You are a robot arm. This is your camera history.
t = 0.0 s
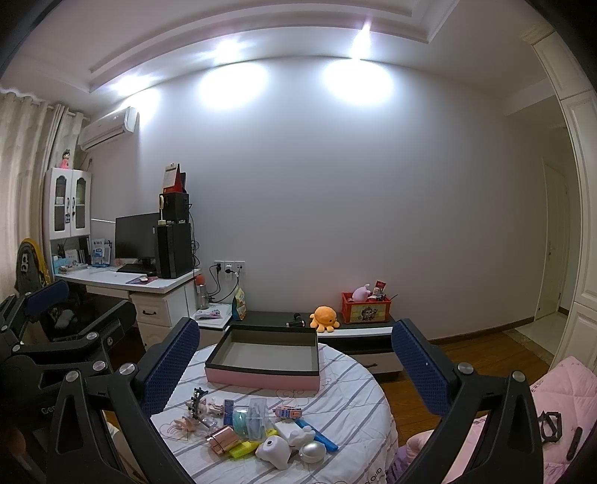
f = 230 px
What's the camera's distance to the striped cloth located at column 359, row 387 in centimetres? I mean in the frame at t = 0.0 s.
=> Approximately 47.0 centimeters
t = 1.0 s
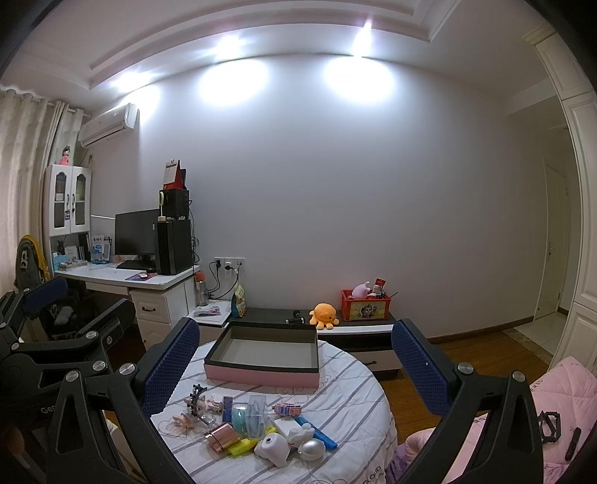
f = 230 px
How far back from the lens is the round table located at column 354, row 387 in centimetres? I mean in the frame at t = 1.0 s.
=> Approximately 46.2 centimeters
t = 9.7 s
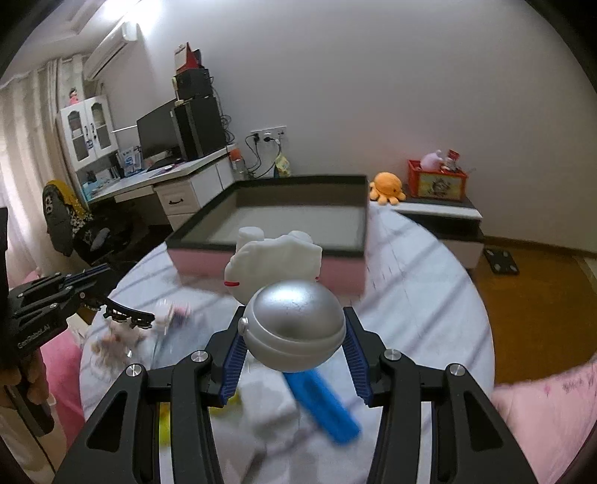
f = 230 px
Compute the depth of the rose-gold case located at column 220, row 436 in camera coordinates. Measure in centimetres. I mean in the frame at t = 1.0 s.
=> Approximately 28.3 centimeters
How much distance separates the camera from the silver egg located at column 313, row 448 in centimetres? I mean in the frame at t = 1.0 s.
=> Approximately 27.3 centimeters
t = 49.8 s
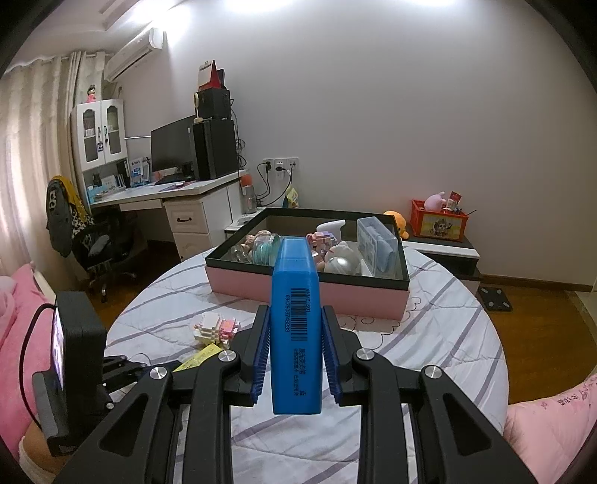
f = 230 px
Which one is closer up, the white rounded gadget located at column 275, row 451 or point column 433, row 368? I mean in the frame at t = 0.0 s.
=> Point column 433, row 368
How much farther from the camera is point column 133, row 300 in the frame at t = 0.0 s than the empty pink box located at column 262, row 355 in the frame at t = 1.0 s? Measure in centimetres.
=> 59.4 centimeters
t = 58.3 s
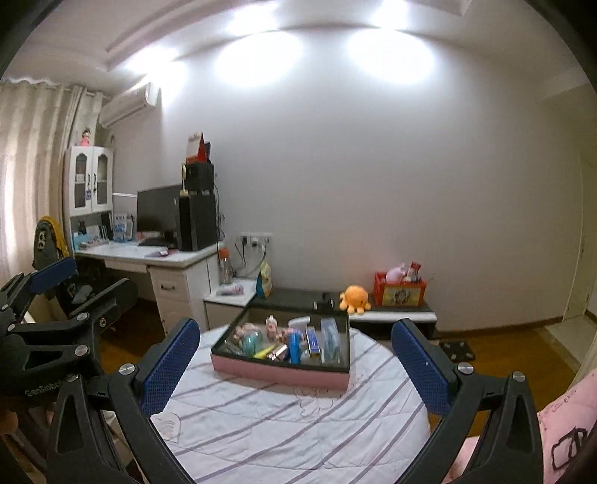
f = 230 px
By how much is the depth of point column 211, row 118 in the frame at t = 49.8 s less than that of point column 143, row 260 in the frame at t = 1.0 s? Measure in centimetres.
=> 50.3 centimeters
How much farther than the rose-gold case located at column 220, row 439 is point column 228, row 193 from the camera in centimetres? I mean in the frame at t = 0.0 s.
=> Approximately 134.0 centimeters
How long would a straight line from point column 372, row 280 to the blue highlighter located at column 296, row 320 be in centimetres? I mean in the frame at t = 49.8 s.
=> Approximately 17.2 centimeters
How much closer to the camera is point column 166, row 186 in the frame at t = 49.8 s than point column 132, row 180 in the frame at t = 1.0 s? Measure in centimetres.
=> 27.8 centimeters
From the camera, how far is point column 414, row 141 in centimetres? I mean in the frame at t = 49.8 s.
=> Approximately 109.6 centimeters
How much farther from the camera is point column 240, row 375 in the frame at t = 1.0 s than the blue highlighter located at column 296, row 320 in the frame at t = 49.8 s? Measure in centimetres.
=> 37.8 centimeters
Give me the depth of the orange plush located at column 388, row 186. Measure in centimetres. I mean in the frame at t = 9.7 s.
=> Approximately 102.3 centimeters
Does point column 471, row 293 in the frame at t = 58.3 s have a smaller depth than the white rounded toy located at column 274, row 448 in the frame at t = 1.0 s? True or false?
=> False
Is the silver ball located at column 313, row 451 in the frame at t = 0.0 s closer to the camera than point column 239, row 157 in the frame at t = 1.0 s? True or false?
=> True
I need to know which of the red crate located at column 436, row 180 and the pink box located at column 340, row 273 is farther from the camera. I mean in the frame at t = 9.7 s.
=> The red crate
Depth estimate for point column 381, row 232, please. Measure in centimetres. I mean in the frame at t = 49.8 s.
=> Approximately 29.2 centimeters
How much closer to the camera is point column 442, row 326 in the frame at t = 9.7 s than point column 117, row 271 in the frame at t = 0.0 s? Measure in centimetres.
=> 134.8 centimeters
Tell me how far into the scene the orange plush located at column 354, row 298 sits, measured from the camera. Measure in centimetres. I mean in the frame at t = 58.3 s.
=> Approximately 129.2 centimeters
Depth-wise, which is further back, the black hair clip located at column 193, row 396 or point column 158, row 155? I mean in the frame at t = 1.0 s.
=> Point column 158, row 155
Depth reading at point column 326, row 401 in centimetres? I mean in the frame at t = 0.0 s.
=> Approximately 43.5 centimeters
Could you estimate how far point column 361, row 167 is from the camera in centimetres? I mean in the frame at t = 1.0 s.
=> Approximately 153.9 centimeters
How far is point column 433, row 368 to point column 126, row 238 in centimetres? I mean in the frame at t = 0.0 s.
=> Approximately 207.8 centimeters
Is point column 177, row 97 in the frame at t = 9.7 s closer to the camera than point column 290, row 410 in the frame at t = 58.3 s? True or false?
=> False
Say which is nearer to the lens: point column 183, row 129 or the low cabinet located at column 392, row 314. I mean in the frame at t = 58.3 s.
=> The low cabinet located at column 392, row 314
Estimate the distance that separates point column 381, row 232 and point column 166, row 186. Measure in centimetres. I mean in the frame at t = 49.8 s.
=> Approximately 151.9 centimeters
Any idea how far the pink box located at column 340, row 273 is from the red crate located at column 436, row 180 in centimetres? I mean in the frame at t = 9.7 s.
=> Approximately 110.2 centimeters
